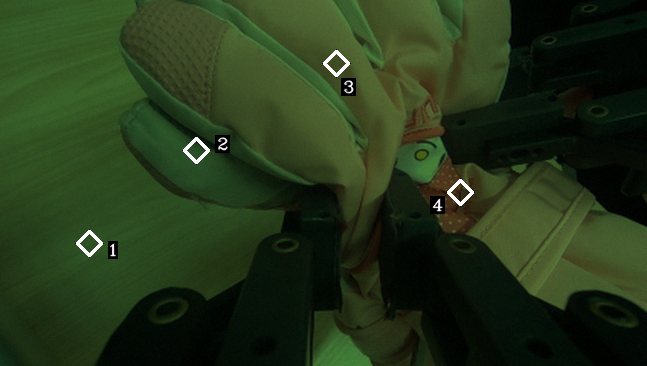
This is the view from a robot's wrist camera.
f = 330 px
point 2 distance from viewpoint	7.8 cm
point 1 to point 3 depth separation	13.2 cm
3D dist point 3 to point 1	21.3 cm
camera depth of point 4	9.7 cm
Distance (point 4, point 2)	7.4 cm
